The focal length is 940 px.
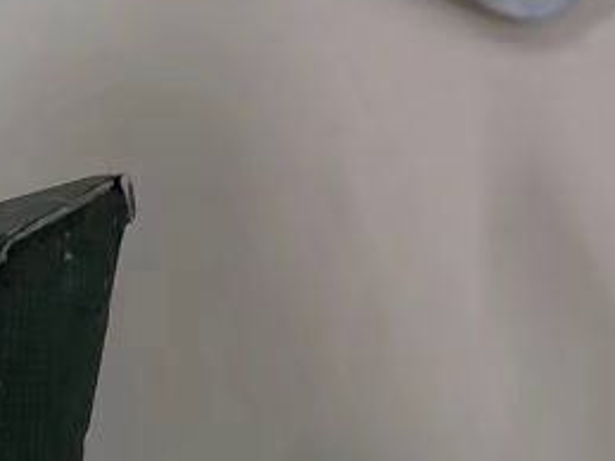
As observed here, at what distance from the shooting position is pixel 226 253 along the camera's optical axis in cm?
14.4

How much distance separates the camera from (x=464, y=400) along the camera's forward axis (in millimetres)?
136

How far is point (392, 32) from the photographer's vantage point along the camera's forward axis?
0.189 meters

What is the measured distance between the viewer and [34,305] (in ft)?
0.262

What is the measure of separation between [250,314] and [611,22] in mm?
119

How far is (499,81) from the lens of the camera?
0.184 metres

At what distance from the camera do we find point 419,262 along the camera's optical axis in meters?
0.151

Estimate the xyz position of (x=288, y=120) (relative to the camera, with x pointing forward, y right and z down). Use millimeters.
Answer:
(168, -3, -20)

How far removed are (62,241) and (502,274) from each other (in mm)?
85

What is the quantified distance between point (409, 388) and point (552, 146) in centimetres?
6.4

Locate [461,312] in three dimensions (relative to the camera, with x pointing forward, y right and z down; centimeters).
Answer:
(14.6, 2.4, 1.3)

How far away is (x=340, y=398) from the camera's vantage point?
0.132m

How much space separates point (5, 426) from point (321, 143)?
99mm

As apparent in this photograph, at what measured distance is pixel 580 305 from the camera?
15.0 cm

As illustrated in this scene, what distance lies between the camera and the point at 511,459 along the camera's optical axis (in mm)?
131

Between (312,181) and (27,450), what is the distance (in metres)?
0.088

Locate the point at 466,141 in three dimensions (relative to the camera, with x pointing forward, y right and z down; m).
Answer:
(0.172, 0.030, -0.017)

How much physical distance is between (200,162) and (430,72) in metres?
0.053
